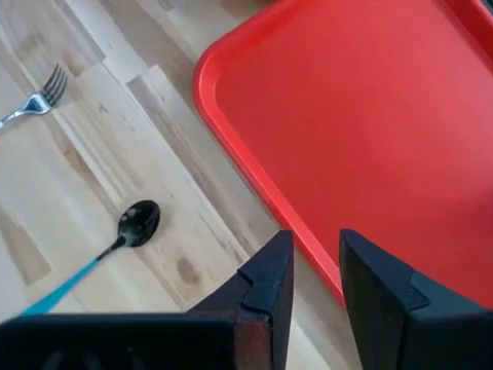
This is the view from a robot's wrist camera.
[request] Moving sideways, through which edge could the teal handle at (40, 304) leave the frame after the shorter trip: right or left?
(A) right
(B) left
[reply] B
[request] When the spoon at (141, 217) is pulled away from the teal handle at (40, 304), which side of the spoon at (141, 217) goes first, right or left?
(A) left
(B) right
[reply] B
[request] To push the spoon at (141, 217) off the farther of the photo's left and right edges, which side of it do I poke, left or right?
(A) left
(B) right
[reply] A
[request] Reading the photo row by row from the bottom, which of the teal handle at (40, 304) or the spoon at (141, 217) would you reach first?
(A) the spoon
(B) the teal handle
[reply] B
